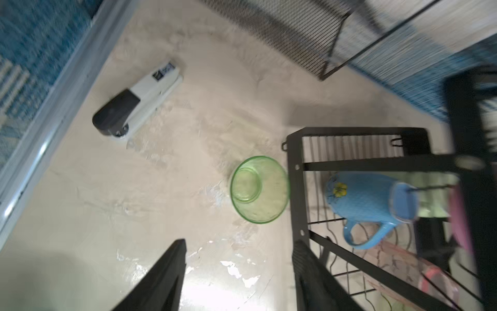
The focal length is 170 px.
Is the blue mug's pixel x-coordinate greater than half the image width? Yes.
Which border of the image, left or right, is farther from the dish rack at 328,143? Left.
